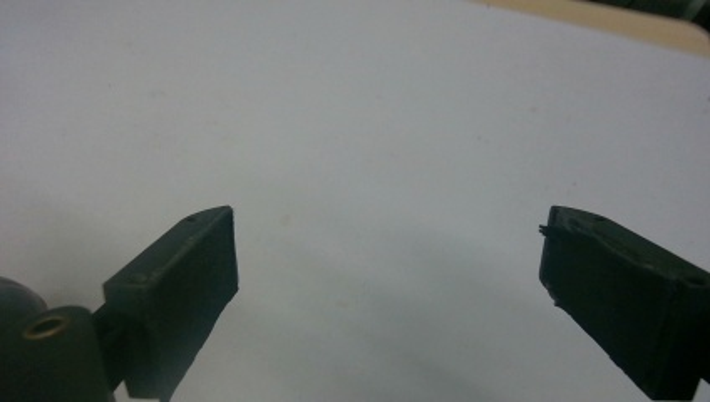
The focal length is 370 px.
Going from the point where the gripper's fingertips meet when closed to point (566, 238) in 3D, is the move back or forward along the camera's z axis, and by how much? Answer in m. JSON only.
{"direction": "back", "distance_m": 0.028}

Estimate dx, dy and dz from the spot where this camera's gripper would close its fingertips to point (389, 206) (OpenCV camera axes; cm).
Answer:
(1.1, -0.3, 9.4)

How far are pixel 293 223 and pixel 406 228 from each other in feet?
0.202

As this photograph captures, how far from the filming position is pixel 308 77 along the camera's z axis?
0.274m

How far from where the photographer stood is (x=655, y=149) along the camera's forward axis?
8.92 inches

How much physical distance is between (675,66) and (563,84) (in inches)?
3.62

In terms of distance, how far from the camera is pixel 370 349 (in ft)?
0.534

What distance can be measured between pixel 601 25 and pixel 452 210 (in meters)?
0.250

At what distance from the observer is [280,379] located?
15.7cm

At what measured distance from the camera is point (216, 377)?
15.7 cm

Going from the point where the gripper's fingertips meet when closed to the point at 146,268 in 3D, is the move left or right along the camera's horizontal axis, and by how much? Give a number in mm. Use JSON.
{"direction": "left", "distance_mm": 47}

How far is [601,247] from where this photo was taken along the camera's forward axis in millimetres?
75

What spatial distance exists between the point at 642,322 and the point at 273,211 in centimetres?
17.1

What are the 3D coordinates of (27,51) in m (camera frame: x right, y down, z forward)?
(-0.272, -0.124, 0.301)

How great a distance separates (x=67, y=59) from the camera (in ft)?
0.966

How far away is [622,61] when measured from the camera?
0.278m

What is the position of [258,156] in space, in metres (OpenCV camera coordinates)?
(-0.060, -0.028, 0.230)

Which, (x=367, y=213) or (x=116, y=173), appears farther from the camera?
(x=116, y=173)

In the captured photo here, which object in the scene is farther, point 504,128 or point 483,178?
point 504,128

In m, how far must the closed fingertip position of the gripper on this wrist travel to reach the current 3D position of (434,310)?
0.081

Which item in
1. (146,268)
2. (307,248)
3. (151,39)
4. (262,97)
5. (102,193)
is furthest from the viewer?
(151,39)

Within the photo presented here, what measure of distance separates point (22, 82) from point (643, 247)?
0.386 metres

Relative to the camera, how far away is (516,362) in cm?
15.8

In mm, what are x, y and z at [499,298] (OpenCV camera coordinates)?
(70, 47, 175)

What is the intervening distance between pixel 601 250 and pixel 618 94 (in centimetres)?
24.2

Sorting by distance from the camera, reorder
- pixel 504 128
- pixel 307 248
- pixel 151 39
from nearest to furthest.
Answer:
pixel 307 248, pixel 504 128, pixel 151 39

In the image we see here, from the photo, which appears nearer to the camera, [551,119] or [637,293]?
[637,293]
